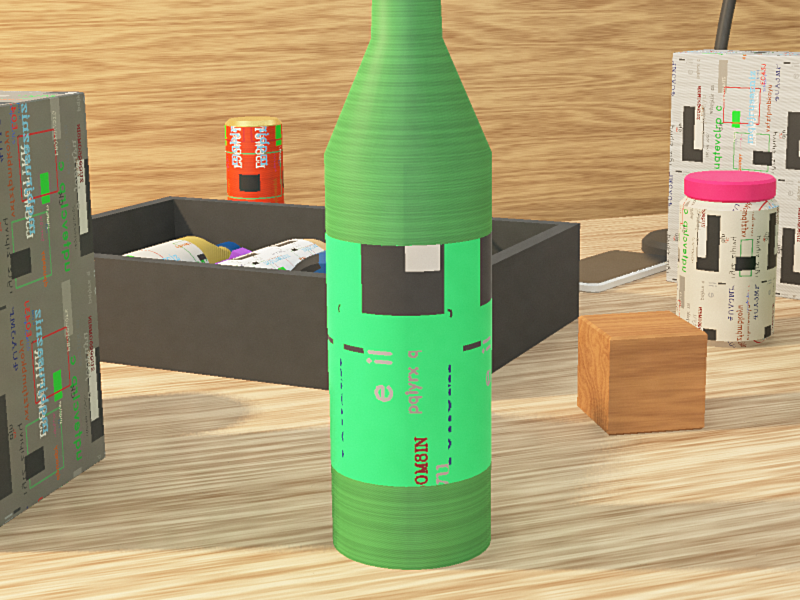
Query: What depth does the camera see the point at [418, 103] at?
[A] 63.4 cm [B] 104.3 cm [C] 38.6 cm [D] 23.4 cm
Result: A
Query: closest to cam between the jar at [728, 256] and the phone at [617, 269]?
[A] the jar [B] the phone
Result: A
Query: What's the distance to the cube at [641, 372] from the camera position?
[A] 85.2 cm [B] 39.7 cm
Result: A
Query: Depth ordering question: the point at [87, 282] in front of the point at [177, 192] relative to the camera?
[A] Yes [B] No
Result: A
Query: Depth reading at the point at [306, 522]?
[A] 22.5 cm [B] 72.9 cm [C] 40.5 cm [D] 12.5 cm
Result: B
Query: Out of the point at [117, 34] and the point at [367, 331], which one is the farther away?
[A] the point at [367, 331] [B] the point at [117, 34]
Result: B
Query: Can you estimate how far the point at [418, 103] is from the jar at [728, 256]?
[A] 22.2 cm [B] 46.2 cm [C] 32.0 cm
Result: B
